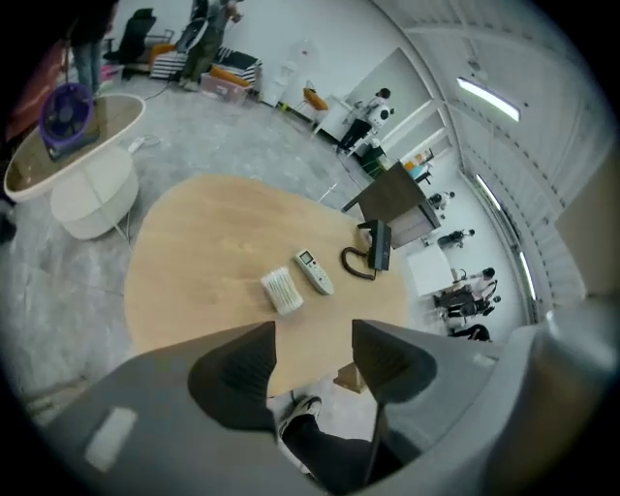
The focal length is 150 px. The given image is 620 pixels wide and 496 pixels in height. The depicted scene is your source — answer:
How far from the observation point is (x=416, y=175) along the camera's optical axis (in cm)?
102.3

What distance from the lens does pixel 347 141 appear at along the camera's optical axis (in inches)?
97.79

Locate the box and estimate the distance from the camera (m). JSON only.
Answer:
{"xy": [283, 290], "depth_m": 0.242}

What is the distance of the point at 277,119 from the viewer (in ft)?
5.726

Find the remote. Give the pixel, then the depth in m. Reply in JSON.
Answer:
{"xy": [314, 271], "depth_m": 0.328}

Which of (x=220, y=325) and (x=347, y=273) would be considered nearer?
(x=220, y=325)

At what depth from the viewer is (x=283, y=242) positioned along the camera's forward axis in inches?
13.30

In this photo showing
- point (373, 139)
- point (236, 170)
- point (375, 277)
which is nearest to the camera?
point (375, 277)

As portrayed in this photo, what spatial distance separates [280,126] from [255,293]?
2.349 m

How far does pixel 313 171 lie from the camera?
1.573 m

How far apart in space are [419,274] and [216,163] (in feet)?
9.896

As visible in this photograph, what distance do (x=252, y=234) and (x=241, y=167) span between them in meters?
0.980

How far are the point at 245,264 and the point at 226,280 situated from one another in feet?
0.153

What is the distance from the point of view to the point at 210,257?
0.229 m

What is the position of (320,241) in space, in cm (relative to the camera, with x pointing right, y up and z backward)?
(2.4, 2.4, -41.5)

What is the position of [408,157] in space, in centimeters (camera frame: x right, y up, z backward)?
(290.5, 279.9, -349.1)

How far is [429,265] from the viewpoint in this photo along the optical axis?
2034mm

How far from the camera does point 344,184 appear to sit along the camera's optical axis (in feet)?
6.395

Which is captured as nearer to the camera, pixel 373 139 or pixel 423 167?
pixel 423 167
